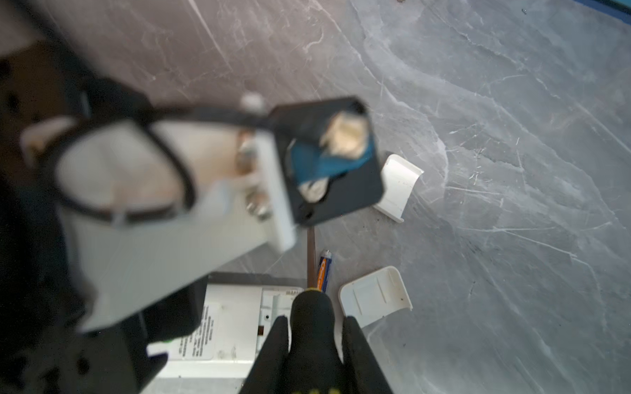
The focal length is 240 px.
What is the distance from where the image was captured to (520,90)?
302mm

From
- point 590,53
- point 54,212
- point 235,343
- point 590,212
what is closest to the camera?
point 54,212

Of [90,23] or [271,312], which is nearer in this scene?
[271,312]

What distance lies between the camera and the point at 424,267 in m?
0.216

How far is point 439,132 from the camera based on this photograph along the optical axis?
0.260 metres

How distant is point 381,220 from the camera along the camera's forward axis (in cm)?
22.0

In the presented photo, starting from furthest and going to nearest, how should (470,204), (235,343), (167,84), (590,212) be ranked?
(590,212) → (470,204) → (167,84) → (235,343)

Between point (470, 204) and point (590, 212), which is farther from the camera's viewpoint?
point (590, 212)

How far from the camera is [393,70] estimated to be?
0.894ft

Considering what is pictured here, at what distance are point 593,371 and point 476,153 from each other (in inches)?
8.40

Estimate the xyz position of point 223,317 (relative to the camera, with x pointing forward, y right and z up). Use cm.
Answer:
(16.4, -6.3, -7.8)

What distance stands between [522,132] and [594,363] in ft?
0.742

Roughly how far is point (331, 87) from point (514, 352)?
11.34 inches

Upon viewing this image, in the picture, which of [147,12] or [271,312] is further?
[147,12]

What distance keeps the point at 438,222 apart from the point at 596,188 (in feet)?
0.731

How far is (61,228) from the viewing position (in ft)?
0.207

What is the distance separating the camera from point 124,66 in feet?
0.707

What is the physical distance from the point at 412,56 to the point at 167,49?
0.268m

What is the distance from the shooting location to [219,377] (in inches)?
6.71

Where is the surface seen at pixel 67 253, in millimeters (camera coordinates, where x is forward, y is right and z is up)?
(63, -66, -14)

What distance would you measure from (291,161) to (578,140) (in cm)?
41.7

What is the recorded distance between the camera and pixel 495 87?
0.970 feet

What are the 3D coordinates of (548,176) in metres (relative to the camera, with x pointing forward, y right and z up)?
(0.272, 0.268, 0.023)
